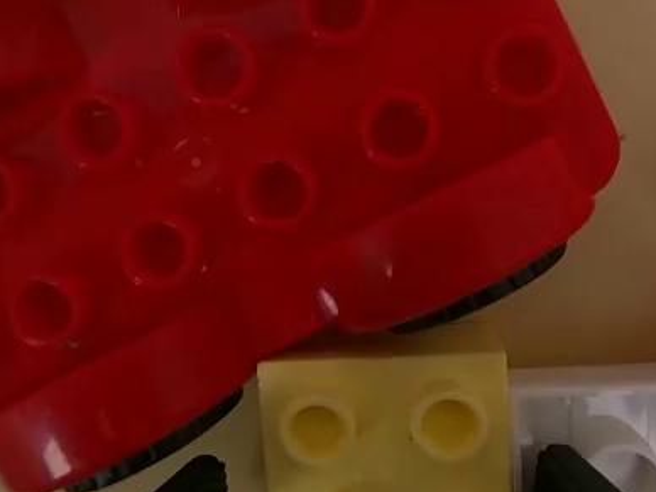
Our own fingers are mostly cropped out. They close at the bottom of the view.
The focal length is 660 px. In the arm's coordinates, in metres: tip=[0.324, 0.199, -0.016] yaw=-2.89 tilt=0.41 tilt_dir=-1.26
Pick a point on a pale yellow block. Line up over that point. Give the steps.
Pale yellow block: pixel (391, 486)
Spot straight below the gripper: (383, 487)
Gap right in the picture ~ 0.001 m
Gap up in the picture ~ 0.006 m
Picture right, in the arm's axes = (cos(yaw), sin(yaw)) = (cos(-2.89), sin(-2.89)) = (-0.969, -0.249)
Picture up, in the arm's axes = (-sin(yaw), cos(yaw)) = (0.249, -0.969)
Move = gap right * picture right + gap up * picture up = 0.001 * (-0.969, -0.249) + 0.006 * (0.249, -0.969) = (0.001, -0.006) m
New position = tip + move = (0.324, 0.199) + (0.001, -0.006) = (0.325, 0.193) m
Distance to move = sqrt(0.001**2 + (-0.006)**2) = 0.006 m
Lined up already (within 0.02 m)? 0.006 < 0.02, so yes
